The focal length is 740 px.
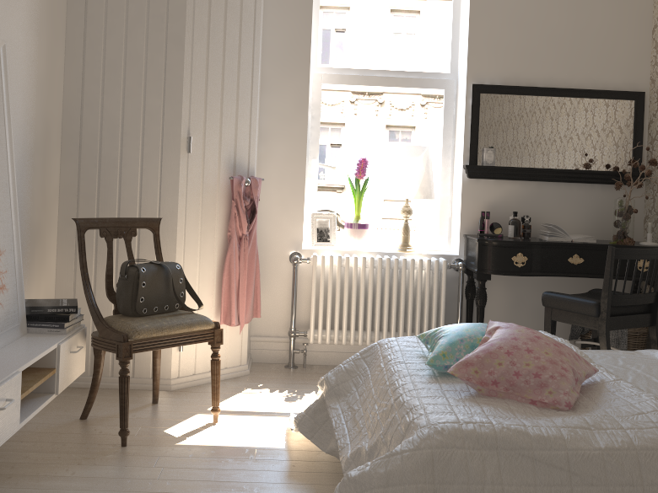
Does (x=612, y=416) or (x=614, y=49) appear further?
(x=614, y=49)

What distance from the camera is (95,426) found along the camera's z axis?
129 inches

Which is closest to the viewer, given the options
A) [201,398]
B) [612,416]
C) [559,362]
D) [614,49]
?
[612,416]

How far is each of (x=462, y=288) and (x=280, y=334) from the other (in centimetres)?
112

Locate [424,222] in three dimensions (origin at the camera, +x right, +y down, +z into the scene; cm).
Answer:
(61, -15, 477)

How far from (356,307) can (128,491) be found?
7.04ft

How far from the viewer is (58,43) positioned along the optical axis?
11.8 feet

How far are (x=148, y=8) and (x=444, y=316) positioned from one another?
8.10 ft

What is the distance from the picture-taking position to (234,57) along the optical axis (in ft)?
13.1

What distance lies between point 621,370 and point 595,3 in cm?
267

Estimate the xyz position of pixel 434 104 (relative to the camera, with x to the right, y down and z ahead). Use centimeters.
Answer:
(68, -91, 471)

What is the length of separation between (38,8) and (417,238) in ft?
8.56

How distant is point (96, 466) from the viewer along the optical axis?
284 cm

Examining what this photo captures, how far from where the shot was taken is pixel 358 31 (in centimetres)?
468

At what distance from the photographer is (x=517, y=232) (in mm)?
4341

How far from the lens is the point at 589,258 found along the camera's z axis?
4197mm

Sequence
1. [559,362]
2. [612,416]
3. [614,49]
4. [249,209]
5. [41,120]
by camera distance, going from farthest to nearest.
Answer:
[614,49] > [249,209] > [41,120] > [559,362] > [612,416]

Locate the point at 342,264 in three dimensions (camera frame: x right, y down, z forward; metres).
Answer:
(0.08, 0.10, 4.40)

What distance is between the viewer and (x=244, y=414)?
3546mm

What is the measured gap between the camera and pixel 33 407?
2.69m

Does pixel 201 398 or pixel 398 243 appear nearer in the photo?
pixel 201 398

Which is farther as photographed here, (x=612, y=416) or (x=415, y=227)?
(x=415, y=227)

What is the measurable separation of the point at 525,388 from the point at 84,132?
261 cm
